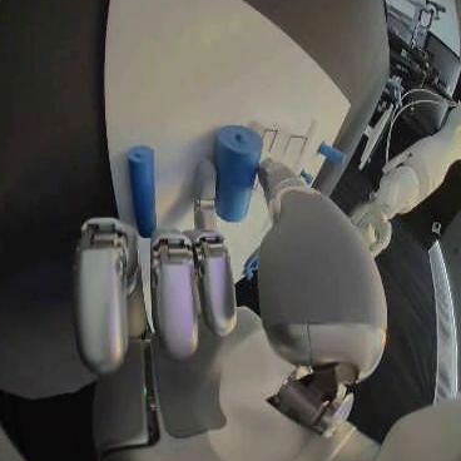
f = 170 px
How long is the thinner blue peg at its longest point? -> 0.048 m
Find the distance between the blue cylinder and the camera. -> 0.120 m
